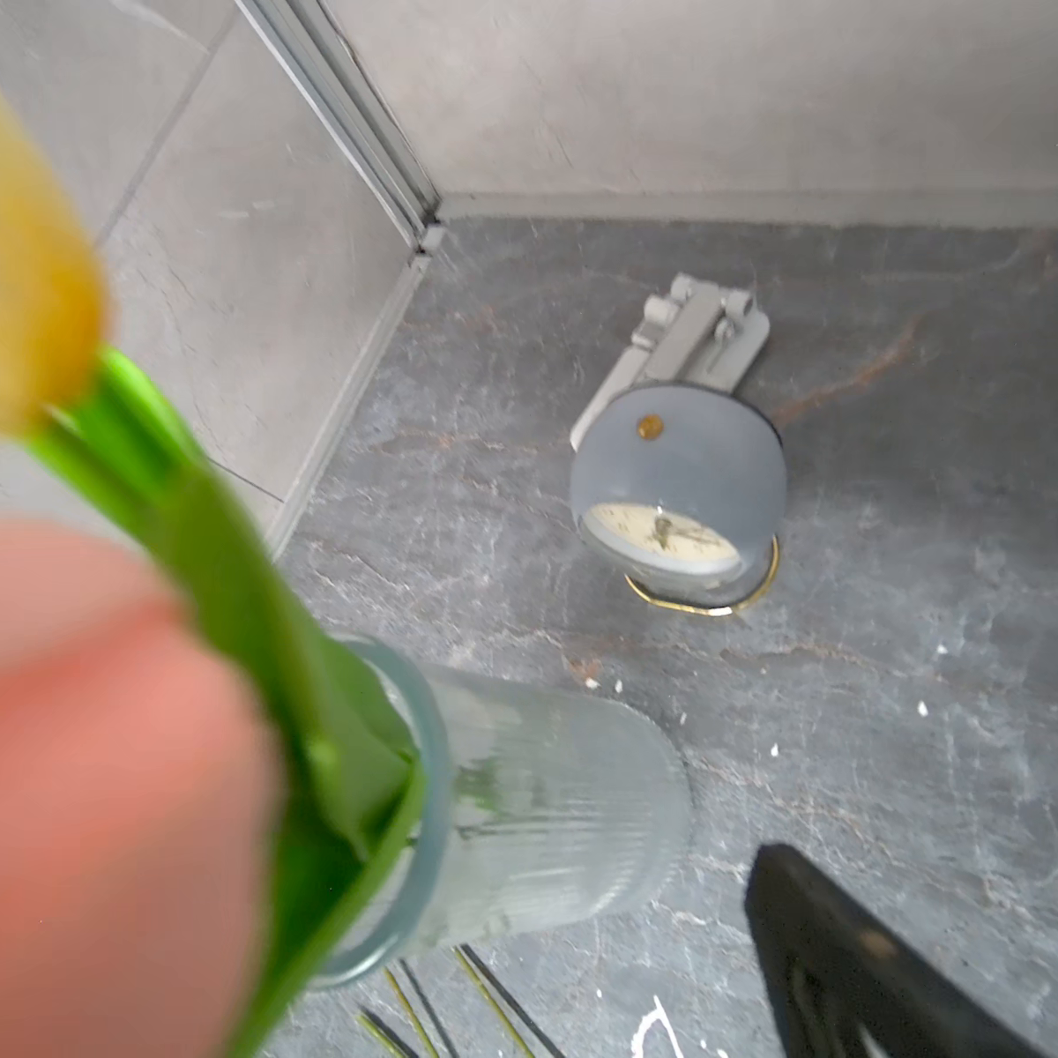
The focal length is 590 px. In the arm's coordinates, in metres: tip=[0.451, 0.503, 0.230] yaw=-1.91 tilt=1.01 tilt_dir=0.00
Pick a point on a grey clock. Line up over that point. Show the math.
Grey clock: at (678, 486)
Where the gripper would land: (698, 857)
Error right in the picture ~ 0.028 m, ignoring height (the point only appears left of the landing spot because of the viewpoint)
Error up in the picture ~ 0.114 m
Picture right, in the arm's axes = (cos(yaw), sin(yaw)) = (cos(-1.91), sin(-1.91)) = (-0.333, -0.943)
Picture up, in the arm's axes = (-sin(yaw), cos(yaw)) = (0.943, -0.333)
Move = error right * picture right + error up * picture up = 0.028 * (-0.333, -0.943) + 0.114 * (0.943, -0.333) = (0.098, -0.064) m
Target = tip + move = (0.451, 0.503) + (0.098, -0.064) = (0.549, 0.439) m
Length of the move = sqrt(0.098**2 + (-0.064)**2) = 0.117 m
Lined up already (within 0.02 m)? 0.117 >= 0.02, so no
